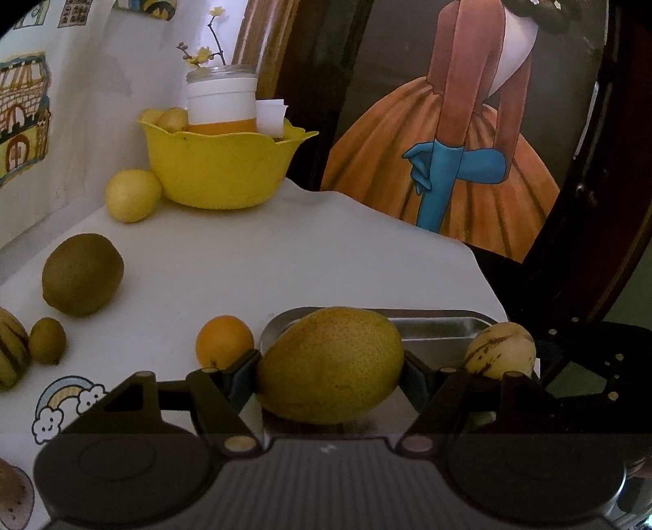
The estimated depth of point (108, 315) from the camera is 17.1cm.
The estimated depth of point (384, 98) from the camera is 55.4cm.
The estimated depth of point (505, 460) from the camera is 4.7cm.
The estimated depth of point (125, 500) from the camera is 3.4cm.
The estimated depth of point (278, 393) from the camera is 11.7cm.
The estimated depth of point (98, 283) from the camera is 15.7cm.
